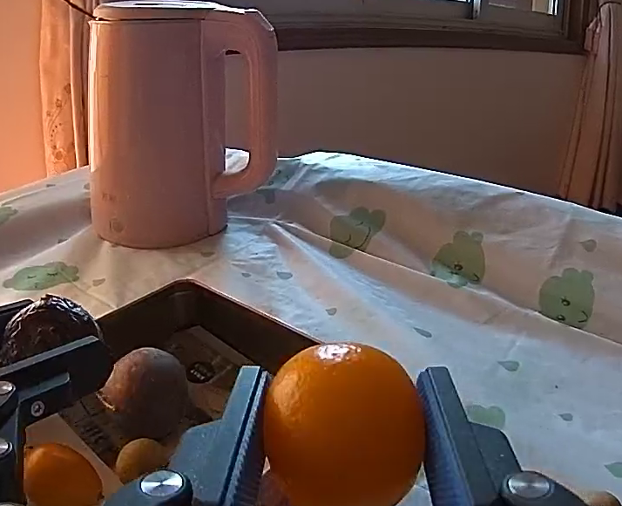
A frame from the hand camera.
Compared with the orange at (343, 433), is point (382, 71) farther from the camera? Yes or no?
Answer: Yes
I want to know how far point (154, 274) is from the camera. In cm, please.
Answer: 43.1cm
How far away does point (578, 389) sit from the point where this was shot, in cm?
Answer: 30.4cm
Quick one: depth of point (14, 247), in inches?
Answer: 18.0in
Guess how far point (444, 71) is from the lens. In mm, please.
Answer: 1616mm
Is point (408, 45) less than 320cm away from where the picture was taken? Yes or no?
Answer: Yes
